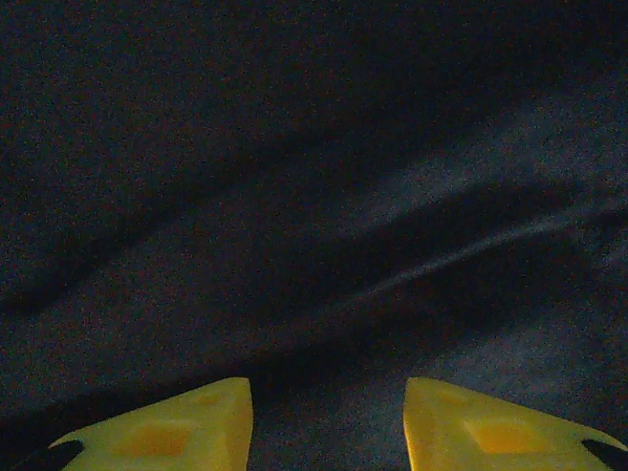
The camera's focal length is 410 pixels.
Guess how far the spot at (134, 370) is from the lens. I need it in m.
0.142 m
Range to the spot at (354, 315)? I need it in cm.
12.6 cm
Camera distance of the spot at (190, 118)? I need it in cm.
12.5 cm
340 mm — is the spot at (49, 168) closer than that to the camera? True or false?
True
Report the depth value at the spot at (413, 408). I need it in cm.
8.3 cm
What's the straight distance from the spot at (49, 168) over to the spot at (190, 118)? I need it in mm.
52 mm
